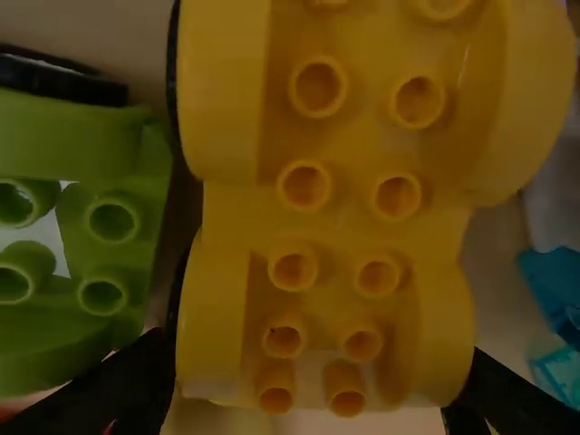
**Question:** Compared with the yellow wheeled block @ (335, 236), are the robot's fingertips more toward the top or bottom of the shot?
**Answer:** The robot's fingertips are closer to the bottom edge than the yellow wheeled block @ (335, 236).

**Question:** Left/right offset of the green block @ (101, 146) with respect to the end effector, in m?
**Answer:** Roughly 0.032 meters left for the green block @ (101, 146).

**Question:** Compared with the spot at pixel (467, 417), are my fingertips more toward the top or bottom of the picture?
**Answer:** The fingertips are closer to the top edge than the spot at pixel (467, 417).

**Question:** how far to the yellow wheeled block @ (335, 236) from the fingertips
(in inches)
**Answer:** Looks like 1.7 inches.

